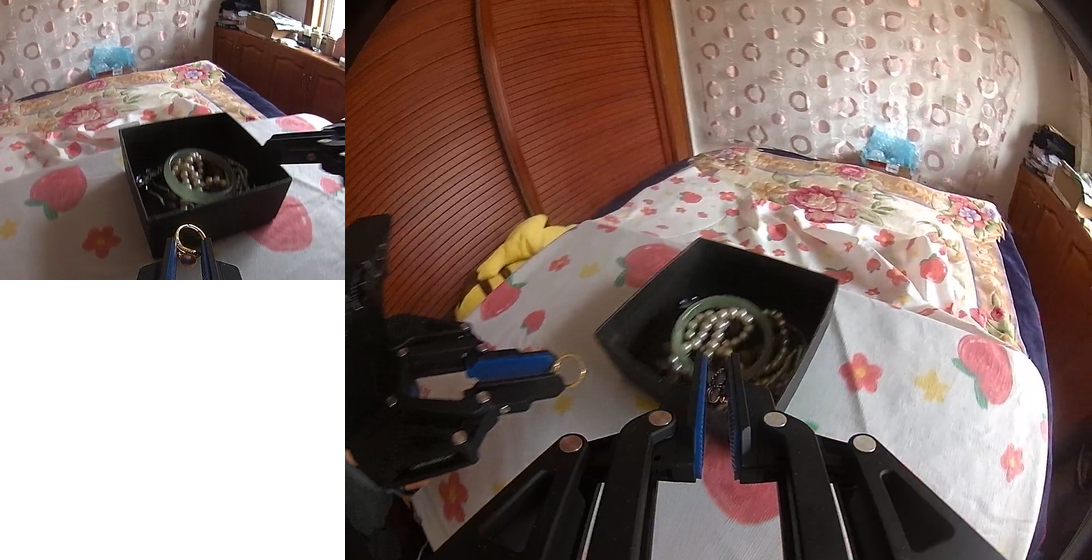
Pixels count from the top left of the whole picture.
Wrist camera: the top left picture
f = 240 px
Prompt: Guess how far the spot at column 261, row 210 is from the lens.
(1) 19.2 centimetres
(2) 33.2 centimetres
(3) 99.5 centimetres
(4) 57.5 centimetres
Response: (1) 19.2 centimetres

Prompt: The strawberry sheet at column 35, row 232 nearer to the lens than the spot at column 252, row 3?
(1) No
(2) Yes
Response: (2) Yes

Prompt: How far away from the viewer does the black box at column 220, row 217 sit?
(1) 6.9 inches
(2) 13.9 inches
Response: (1) 6.9 inches

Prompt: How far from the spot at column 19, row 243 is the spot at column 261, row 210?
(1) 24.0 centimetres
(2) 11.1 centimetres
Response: (1) 24.0 centimetres

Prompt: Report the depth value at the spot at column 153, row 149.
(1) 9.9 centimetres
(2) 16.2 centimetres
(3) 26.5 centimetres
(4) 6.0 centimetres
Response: (3) 26.5 centimetres

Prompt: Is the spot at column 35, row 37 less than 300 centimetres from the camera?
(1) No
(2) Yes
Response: (2) Yes

